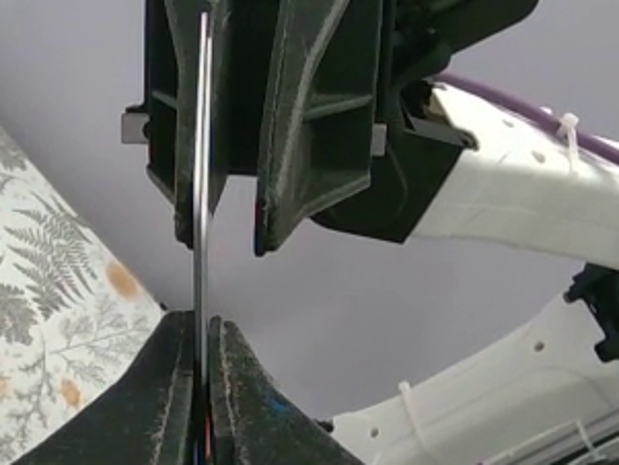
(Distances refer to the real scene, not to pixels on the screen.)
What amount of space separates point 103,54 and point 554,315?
471mm

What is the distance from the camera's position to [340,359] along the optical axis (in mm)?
878

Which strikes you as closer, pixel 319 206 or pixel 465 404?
pixel 319 206

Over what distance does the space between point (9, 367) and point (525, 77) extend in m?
0.50

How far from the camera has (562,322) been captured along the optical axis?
0.51 metres

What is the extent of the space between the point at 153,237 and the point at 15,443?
13.26 inches

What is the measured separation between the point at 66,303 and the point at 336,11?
0.53 m

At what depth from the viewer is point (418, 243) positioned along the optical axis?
0.82m

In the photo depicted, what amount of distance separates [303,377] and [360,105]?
699 millimetres

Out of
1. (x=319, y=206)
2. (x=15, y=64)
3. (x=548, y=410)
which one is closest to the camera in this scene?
(x=319, y=206)

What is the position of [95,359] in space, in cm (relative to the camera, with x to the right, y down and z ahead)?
(-17.6, 10.4, 64.7)

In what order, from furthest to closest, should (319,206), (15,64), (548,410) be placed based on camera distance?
(15,64)
(548,410)
(319,206)

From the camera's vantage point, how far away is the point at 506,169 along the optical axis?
369mm

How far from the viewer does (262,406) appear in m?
0.10

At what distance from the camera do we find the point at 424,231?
1.234 ft

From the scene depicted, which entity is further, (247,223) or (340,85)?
(247,223)

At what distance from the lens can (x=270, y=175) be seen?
0.17 m

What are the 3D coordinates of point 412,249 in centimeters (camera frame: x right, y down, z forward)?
(10.1, 1.8, 82.4)

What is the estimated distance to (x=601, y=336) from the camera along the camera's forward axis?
492 mm

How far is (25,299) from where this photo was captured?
0.61 m

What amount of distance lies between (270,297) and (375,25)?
0.65m

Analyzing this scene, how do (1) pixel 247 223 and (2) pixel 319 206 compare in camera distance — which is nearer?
(2) pixel 319 206

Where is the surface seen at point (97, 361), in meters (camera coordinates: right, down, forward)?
(-0.174, 0.106, 0.648)
